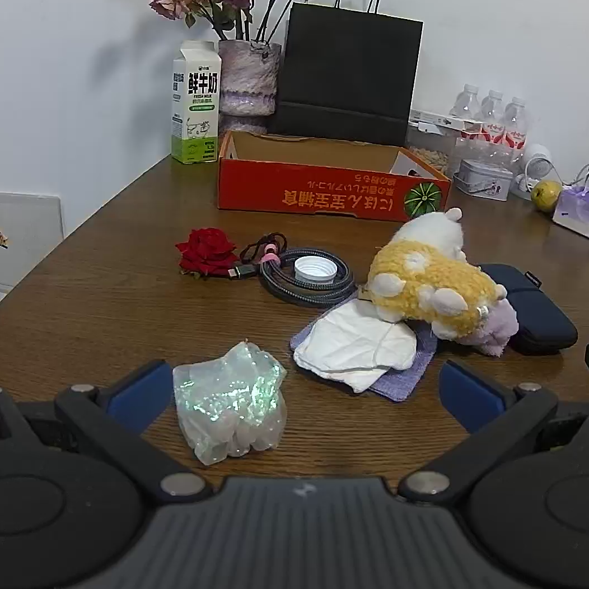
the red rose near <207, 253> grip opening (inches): 1.9
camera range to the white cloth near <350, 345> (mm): 298
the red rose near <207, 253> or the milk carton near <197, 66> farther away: milk carton
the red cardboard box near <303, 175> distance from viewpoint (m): 0.539
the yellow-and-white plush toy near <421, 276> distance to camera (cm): 30.0
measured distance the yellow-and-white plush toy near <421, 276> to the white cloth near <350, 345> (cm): 7.2
